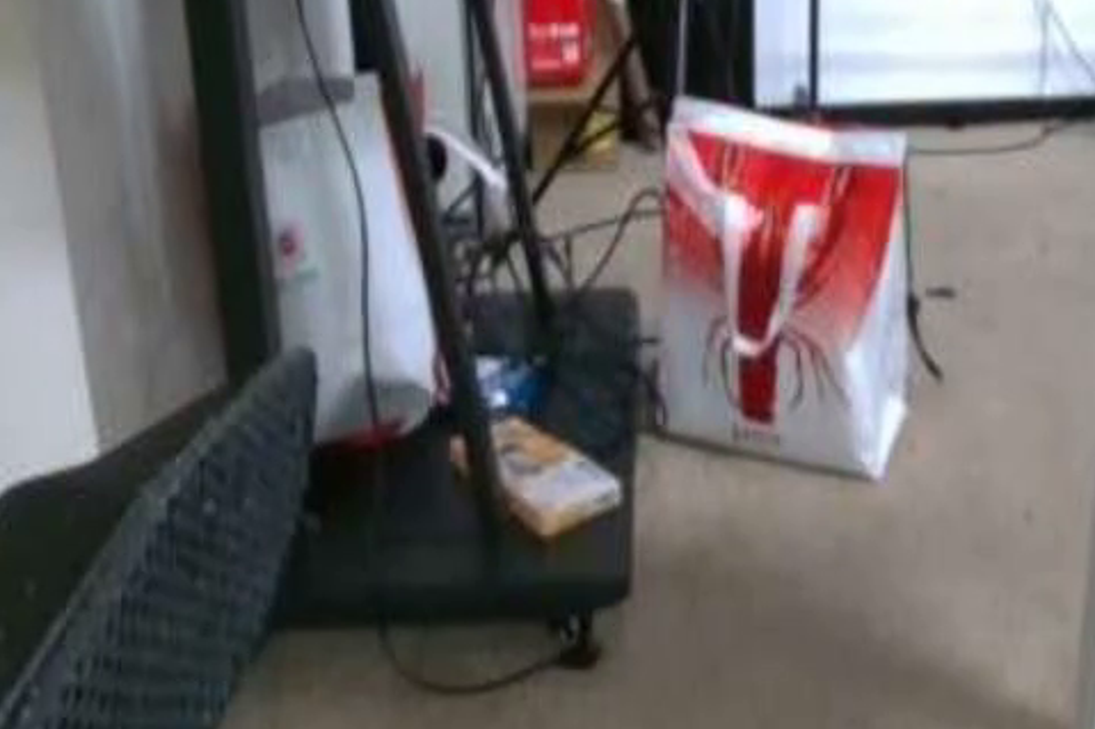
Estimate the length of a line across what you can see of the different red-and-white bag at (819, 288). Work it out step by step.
True span ~ 29.3 cm
Edge pixels: (664, 284), (904, 291)
Span in pixels = sqrt((904 - 664)**2 + (291 - 284)**2) = 240 px
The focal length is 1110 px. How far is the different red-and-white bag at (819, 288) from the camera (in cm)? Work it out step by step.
Depth = focal length * true span / span in pixels = 1110 * 29.3 / 240 = 135.5 cm
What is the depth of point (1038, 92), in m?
3.01
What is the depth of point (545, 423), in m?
1.29
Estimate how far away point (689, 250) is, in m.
1.37
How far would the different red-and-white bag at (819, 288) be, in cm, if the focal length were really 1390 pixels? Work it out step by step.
Depth = focal length * true span / span in pixels = 1390 * 29.3 / 240 = 169.7 cm
